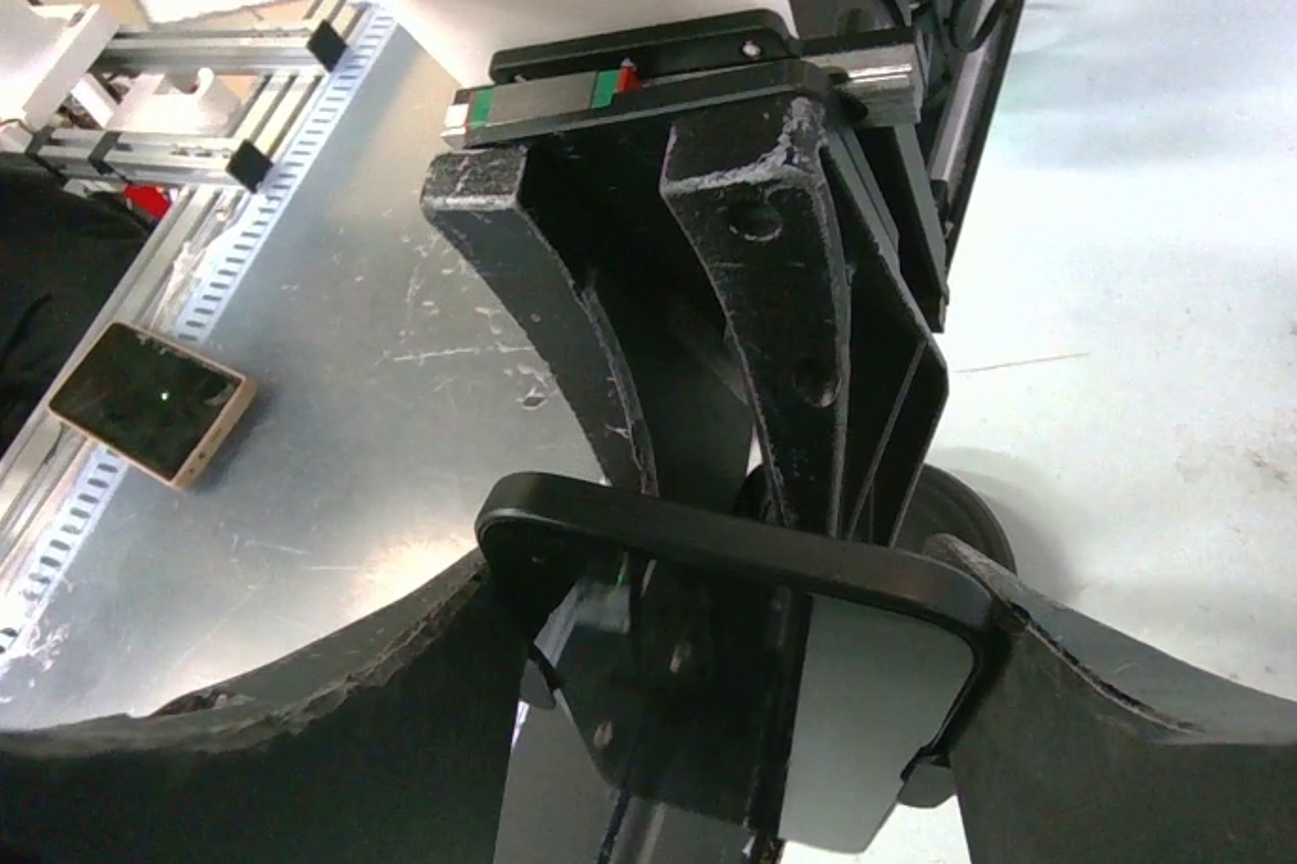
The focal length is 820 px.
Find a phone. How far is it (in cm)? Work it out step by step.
Pixel: (146, 396)
Opposite edges: (117, 452), (182, 348)
Size in pixels = sqrt((182 - 117)^2 + (452 - 348)^2) = 123 px
Real size ≈ 7.7 cm
Depth = focal length * real size / size in pixels = 820 * 7.7 / 123 = 51.3 cm
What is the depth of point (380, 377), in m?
0.490
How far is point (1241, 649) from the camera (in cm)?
30.9
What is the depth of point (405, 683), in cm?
9.0
